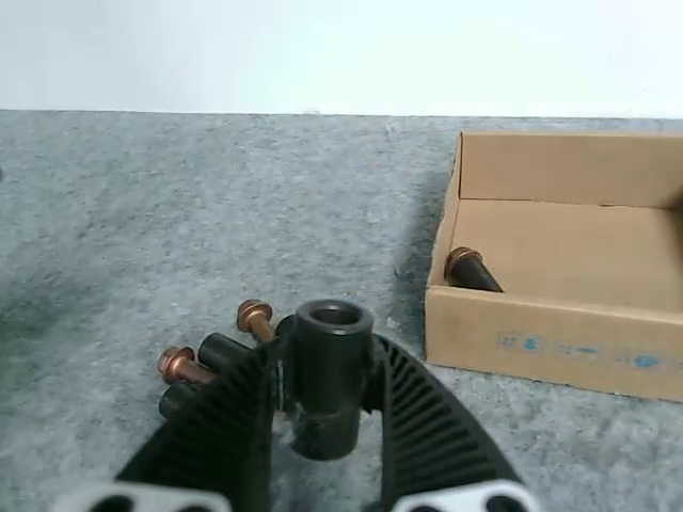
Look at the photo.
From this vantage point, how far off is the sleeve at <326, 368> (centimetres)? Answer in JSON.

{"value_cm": 10.8}

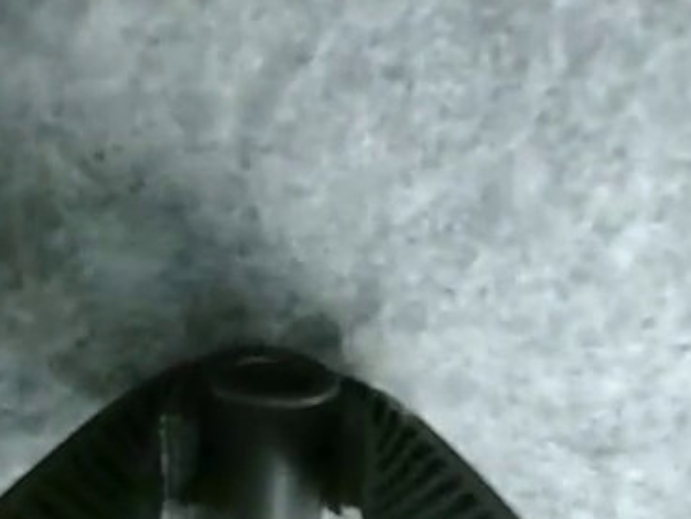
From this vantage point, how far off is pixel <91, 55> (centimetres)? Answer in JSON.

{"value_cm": 11.5}

